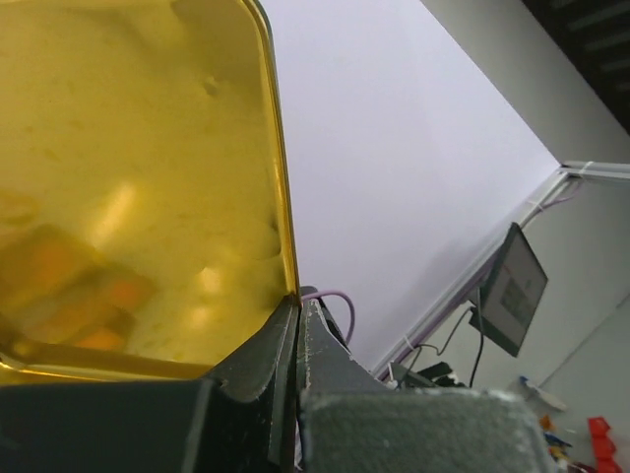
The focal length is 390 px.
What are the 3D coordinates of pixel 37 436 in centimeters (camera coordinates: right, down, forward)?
(-2.2, 1.6, 3.0)

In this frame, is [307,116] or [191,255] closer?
[191,255]

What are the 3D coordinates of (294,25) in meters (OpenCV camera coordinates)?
(-0.046, -0.374, 0.664)

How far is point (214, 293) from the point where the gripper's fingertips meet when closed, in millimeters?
40

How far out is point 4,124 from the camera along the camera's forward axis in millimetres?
151

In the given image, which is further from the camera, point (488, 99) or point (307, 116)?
point (488, 99)

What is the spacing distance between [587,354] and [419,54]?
2613 mm

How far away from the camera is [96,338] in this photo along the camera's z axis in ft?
0.612

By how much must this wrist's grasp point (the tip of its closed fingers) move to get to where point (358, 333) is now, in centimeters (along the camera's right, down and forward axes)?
(8.9, 17.9, 68.5)

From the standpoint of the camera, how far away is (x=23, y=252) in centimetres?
17.3

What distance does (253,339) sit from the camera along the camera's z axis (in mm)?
98

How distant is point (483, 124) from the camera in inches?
30.09

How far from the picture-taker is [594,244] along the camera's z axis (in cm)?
238.0

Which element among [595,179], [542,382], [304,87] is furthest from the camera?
[542,382]

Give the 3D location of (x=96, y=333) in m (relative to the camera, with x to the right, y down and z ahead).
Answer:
(-0.110, 0.046, 0.186)

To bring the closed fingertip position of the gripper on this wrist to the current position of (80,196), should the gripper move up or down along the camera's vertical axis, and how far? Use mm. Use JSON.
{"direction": "up", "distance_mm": 43}

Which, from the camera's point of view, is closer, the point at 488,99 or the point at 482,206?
the point at 488,99

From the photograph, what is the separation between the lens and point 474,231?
81.8cm

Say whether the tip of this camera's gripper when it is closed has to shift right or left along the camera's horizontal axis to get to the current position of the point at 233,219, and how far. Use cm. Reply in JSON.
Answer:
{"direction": "left", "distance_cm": 2.5}

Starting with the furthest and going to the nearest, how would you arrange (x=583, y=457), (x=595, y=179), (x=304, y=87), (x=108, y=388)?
(x=583, y=457) → (x=595, y=179) → (x=304, y=87) → (x=108, y=388)

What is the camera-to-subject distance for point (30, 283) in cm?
17.8

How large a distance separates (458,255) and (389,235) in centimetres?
16.6

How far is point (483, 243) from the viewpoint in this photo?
0.829 metres

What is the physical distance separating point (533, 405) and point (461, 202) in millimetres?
2379

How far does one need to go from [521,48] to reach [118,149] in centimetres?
248.9

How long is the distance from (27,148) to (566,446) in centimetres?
288.8

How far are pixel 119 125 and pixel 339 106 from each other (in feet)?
1.996
